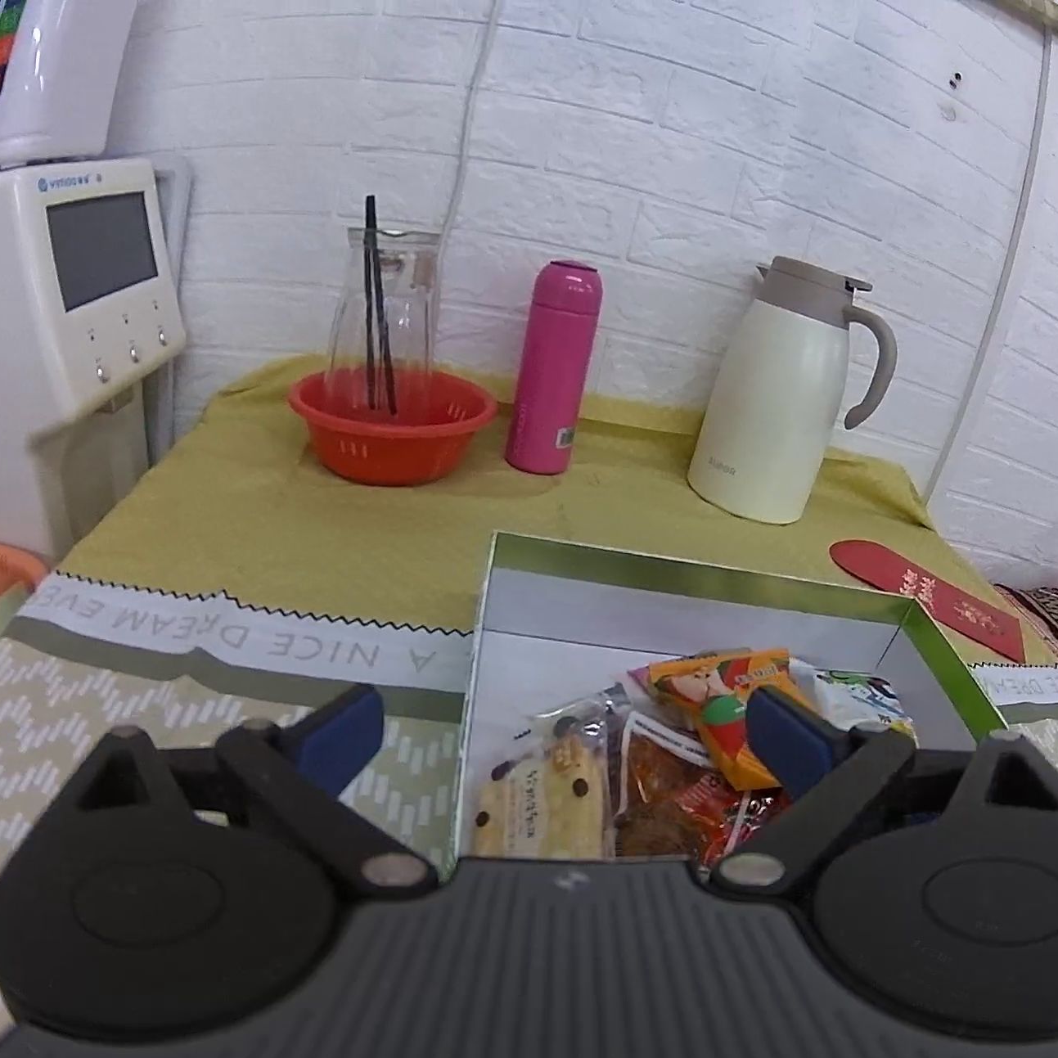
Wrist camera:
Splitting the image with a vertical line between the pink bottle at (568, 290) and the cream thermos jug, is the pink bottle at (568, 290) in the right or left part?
left

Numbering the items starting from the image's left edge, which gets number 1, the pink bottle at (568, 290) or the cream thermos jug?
the pink bottle

